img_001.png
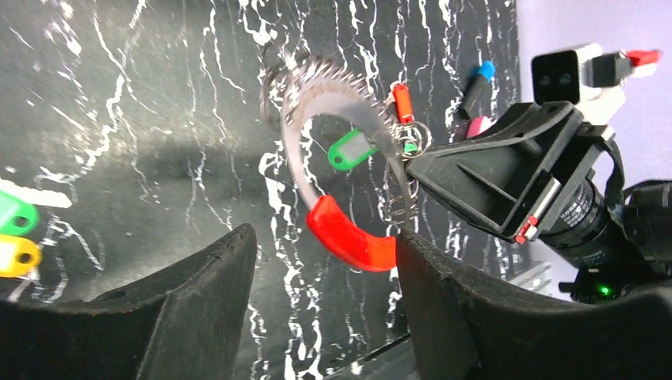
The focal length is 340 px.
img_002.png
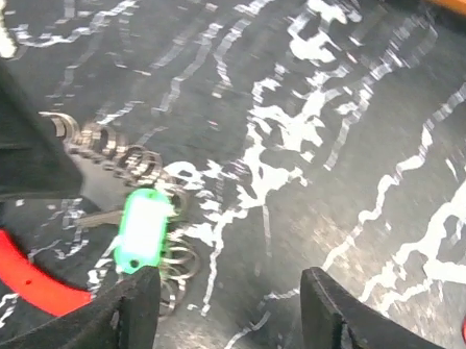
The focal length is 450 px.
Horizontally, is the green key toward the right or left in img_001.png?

left

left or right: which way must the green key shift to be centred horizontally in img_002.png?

right

